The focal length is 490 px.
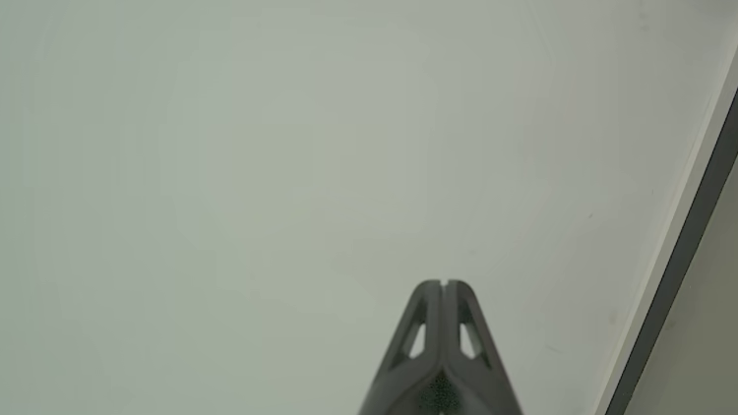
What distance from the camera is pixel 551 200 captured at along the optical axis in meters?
0.700

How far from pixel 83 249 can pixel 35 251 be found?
0.237ft

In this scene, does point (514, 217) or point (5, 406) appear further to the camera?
point (5, 406)

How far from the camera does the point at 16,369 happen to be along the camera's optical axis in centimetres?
92.4

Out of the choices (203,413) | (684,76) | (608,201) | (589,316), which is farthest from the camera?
(203,413)

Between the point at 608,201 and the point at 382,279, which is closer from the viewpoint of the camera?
the point at 608,201

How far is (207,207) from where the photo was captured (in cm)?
75.2

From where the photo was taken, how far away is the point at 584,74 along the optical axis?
61.9 centimetres

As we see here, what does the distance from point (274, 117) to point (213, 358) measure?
18.22 inches

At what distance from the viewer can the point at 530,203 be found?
70.4cm

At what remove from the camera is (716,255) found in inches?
26.19

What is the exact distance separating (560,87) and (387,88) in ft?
0.748

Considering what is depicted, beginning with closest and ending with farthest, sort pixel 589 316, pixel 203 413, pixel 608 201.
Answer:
pixel 608 201 → pixel 589 316 → pixel 203 413

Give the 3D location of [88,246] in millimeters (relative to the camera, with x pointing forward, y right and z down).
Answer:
(794, -419, 62)

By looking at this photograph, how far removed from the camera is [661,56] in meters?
0.599

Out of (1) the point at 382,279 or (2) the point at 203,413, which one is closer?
(1) the point at 382,279

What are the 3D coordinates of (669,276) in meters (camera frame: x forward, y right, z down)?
(0.730, 0.498, 0.111)

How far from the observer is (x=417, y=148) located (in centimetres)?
68.4

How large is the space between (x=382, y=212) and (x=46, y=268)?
1.734 ft

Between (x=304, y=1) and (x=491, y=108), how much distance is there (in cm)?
26.2

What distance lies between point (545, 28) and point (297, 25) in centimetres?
30.3

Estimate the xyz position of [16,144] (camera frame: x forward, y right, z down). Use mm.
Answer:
(725, -467, -82)

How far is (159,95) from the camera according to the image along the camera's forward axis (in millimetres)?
685
